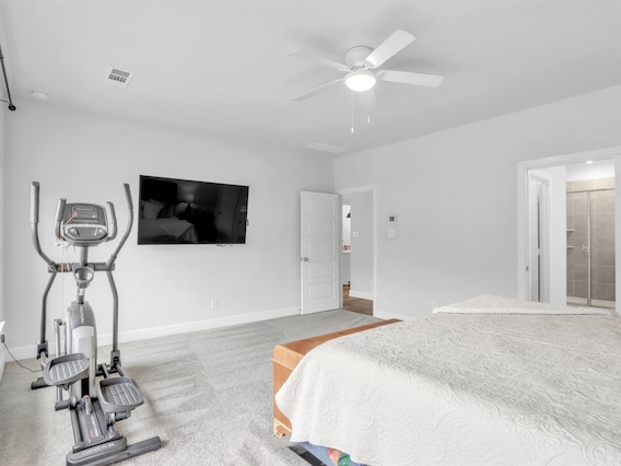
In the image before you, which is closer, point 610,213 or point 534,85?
point 534,85

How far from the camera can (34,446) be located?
6.85 feet

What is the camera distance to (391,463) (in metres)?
1.28

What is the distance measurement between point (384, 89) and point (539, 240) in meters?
3.39

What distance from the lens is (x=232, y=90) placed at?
10.8 ft

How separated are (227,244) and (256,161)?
1.30m

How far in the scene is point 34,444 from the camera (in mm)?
2110

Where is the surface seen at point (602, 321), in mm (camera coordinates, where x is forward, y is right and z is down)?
(2159, 1796, 540)

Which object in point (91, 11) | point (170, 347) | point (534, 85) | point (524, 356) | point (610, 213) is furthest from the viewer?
point (610, 213)

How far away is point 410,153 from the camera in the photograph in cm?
492

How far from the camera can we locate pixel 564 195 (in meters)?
5.11

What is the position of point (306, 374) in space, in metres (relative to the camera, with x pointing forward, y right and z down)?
(1.69, -0.02, 0.68)

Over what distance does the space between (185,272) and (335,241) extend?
2537 millimetres

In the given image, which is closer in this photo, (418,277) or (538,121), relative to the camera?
(538,121)

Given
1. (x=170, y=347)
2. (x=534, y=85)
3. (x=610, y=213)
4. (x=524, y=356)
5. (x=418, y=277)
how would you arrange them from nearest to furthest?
(x=524, y=356) → (x=534, y=85) → (x=170, y=347) → (x=418, y=277) → (x=610, y=213)

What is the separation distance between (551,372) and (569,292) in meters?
6.15

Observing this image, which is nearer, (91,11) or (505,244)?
(91,11)

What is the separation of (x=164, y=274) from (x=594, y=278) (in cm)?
685

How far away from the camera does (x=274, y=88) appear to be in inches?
127

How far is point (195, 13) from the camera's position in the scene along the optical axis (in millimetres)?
2162

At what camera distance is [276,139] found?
4944 mm

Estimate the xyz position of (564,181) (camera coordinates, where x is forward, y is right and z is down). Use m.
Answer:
(5.13, 3.71, -0.76)

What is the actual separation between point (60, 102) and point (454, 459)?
4422 mm
